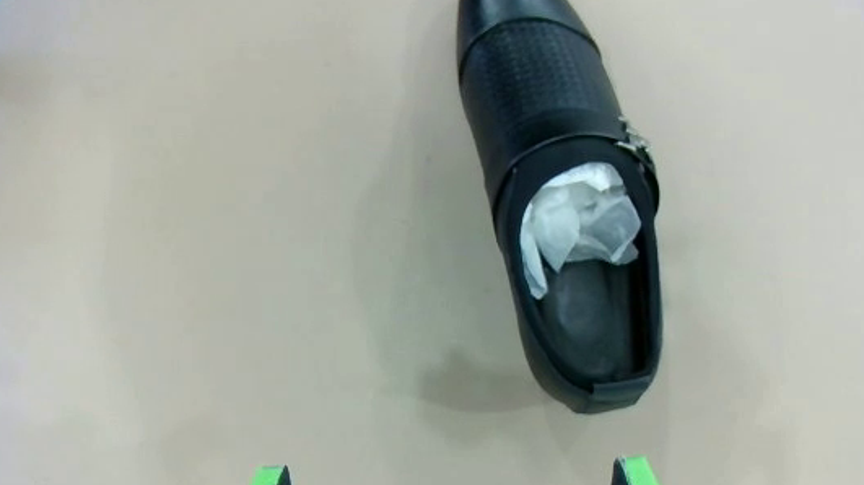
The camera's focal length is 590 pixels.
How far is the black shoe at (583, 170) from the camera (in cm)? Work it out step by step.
Physical size ≈ 7.9 cm
Edge pixels: (489, 194), (649, 155)
Size in the image = √((649 - 489)² + (194 - 155)²) = 165 px
Distance = focal length × physical size / size in the image = 590 × 7.9 / 165 = 28.2 cm
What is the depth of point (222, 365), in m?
0.36
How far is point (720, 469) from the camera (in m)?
0.34
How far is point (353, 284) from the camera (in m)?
0.35
